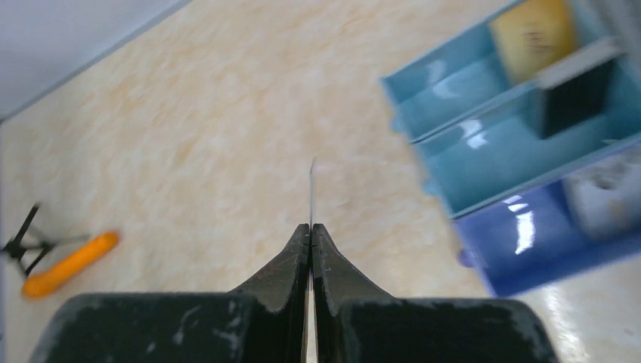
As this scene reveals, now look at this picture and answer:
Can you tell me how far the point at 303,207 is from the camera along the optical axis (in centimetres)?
42.7

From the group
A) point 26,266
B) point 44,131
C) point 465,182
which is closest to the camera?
point 465,182

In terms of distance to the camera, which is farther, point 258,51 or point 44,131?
point 44,131

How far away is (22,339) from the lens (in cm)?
66.1

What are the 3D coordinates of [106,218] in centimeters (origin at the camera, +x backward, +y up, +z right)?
(-58.8, -6.2, -39.0)

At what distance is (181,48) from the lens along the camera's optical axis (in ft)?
1.791

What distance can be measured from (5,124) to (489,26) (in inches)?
40.20

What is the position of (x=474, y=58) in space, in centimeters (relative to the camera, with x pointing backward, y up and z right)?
(-34.2, 13.2, 16.2)

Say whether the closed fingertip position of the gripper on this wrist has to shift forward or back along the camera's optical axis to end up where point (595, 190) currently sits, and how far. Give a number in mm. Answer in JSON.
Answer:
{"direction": "forward", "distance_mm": 101}

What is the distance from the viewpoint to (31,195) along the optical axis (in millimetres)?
697

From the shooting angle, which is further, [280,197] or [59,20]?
[59,20]

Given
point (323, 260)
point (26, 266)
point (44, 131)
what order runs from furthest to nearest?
point (44, 131) → point (26, 266) → point (323, 260)

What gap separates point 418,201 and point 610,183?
0.546 feet

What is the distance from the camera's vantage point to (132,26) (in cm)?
60.6

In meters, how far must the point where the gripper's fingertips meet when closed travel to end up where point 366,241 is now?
0.252

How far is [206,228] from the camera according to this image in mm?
490

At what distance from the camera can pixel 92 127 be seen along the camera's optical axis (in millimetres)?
629

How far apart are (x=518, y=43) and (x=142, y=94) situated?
22.54 inches

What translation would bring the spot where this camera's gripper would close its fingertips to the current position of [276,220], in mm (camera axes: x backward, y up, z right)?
(-293, -29, -56)

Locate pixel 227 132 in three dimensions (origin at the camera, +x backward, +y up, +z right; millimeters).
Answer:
(-489, 76, -140)

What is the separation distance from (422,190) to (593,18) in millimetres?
204

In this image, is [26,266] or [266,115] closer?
[266,115]

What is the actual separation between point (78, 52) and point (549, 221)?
834 millimetres

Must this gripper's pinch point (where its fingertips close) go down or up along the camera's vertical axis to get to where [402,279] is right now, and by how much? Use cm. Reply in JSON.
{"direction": "down", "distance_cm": 8.8}

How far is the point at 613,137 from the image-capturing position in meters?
0.299

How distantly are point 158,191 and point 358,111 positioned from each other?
1.171ft

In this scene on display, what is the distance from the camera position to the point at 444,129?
0.978ft
